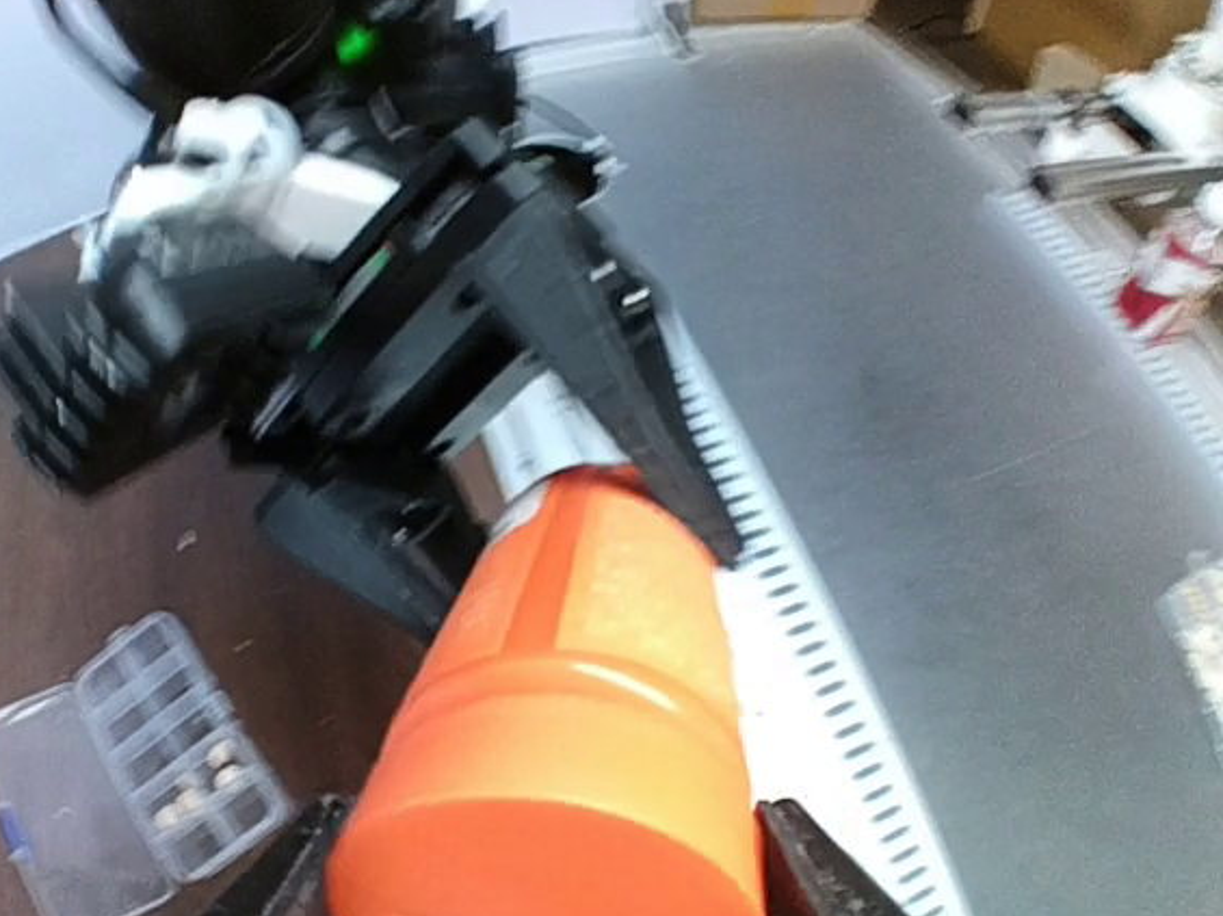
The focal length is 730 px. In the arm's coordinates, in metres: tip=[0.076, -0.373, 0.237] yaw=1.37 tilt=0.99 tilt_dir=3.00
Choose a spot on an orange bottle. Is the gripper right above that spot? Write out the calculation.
Orange bottle: pixel (557, 802)
Going straight down, the gripper lands at: (557, 840)
Offset right in the picture ≈ 0.004 m
Offset up in the picture ≈ 0.002 m
Picture right, in the arm's axes = (cos(yaw), sin(yaw)) = (cos(1.37), sin(1.37)) = (0.199, 0.980)
Picture up, in the arm's axes = (-sin(yaw), cos(yaw)) = (-0.980, 0.199)
Move = offset right * picture right + offset up * picture up = 0.004 * (0.199, 0.980) + 0.002 * (-0.980, 0.199) = (-0.001, 0.004) m
Target = tip + move = (0.076, -0.373) + (-0.001, 0.004) = (0.075, -0.369) m
Length of the move = sqrt((-0.001)^2 + 0.004^2) = 0.004 m
Lined up (within 0.02 m)? 0.004 < 0.02, so yes
